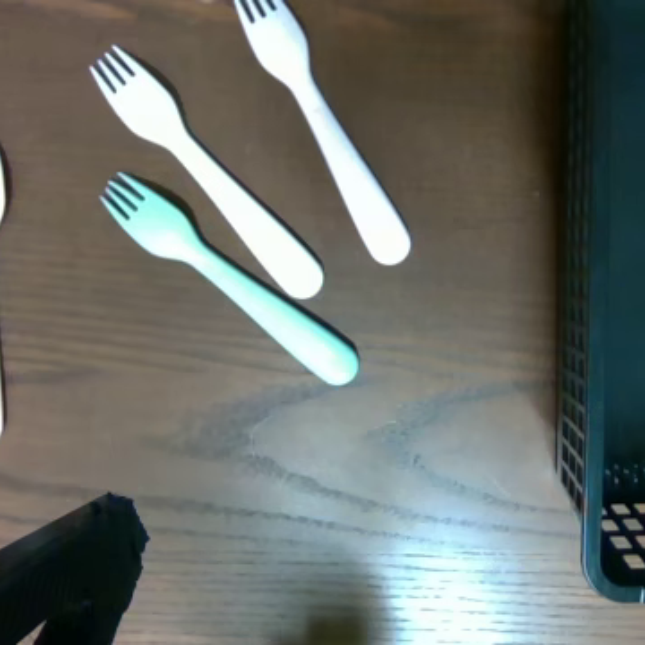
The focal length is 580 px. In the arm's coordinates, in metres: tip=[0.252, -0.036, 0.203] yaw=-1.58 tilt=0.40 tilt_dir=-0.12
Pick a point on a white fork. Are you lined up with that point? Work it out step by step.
White fork: at (142, 104)
Going straight down, the gripper lands at: (379, 361)
Error right in the image ≈ -0.120 m
Error up in the image ≈ 0.130 m
Image right, in the arm's axes = (cos(yaw), sin(yaw)) = (cos(-1.58), sin(-1.58)) = (-0.009, -1.000)
Image up, in the arm's axes = (-sin(yaw), cos(yaw)) = (1.000, -0.009)
Move = error right × image right + error up × image up = -0.120 × (-0.009, -1.000) + 0.130 × (1.000, -0.009) = (0.131, 0.119) m
Goal = tip + move = (0.252, -0.036) + (0.131, 0.119) = (0.383, 0.083) m
Distance to move = √(0.131² + 0.119²) = 0.177 m
Lined up (within 0.02 m)? 0.177 ≥ 0.02, so no
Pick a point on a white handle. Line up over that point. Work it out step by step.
White handle: at (271, 240)
Going straight down, the gripper lands at: (379, 361)
Error right in the image ≈ -0.057 m
Error up in the image ≈ 0.062 m
Image right, in the arm's axes = (cos(yaw), sin(yaw)) = (cos(-1.58), sin(-1.58)) = (-0.009, -1.000)
Image up, in the arm's axes = (-sin(yaw), cos(yaw)) = (1.000, -0.009)
Move = error right × image right + error up × image up = -0.057 × (-0.009, -1.000) + 0.062 × (1.000, -0.009) = (0.063, 0.056) m
Goal = tip + move = (0.252, -0.036) + (0.063, 0.056) = (0.315, 0.020) m
Distance to move = √(0.063² + 0.056²) = 0.084 m
Already lined up (within 0.02 m)? 0.084 ≥ 0.02, so no
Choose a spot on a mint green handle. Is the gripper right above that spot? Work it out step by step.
Mint green handle: at (326, 355)
Going straight down, the gripper lands at: (379, 361)
Error right in the image ≈ -0.028 m
Error up in the image ≈ 0.004 m
Image right, in the arm's axes = (cos(yaw), sin(yaw)) = (cos(-1.58), sin(-1.58)) = (-0.009, -1.000)
Image up, in the arm's axes = (-sin(yaw), cos(yaw)) = (1.000, -0.009)
Move = error right × image right + error up × image up = -0.028 × (-0.009, -1.000) + 0.004 × (1.000, -0.009) = (0.004, 0.028) m
Goal = tip + move = (0.252, -0.036) + (0.004, 0.028) = (0.256, -0.008) m
Distance to move = √(0.004² + 0.028²) = 0.028 m
Lined up (within 0.02 m)? 0.028 ≥ 0.02, so no
